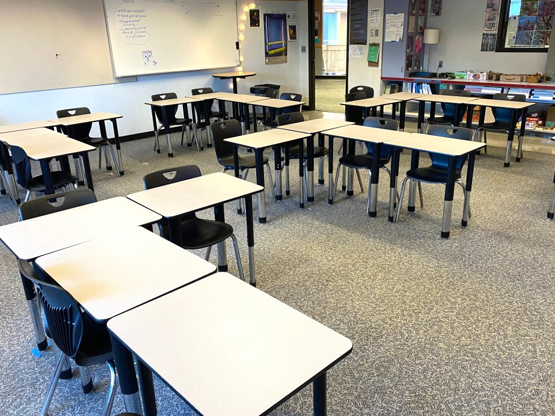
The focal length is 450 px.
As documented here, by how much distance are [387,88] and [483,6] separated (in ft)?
6.92

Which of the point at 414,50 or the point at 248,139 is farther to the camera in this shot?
the point at 414,50

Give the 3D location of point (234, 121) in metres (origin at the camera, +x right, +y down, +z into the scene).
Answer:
(-0.45, -0.91, 4.71)

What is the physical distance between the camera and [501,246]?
3.63 meters

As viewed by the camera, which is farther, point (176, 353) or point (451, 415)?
point (451, 415)

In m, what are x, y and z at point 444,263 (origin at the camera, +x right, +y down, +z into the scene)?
(1.28, 0.43, 3.40)

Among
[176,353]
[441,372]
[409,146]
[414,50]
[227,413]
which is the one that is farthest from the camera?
[414,50]

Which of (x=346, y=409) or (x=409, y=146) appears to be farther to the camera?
(x=409, y=146)

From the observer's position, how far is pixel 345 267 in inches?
134

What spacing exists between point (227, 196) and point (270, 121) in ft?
13.0

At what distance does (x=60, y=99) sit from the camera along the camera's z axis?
6855 mm

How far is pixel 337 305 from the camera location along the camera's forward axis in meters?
2.92

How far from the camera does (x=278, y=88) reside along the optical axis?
28.9 ft

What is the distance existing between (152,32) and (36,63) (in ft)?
6.32

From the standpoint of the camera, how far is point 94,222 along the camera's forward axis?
93.7 inches

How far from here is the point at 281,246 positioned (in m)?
3.78

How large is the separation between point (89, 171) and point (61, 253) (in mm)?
2393

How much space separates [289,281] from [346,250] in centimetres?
67

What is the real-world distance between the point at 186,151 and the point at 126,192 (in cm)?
199

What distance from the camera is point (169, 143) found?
6.57 m

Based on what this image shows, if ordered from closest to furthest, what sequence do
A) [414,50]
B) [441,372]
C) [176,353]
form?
[176,353]
[441,372]
[414,50]

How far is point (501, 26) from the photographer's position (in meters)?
7.48

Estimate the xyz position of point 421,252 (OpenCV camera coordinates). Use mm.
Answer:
(1161, 360, 3576)
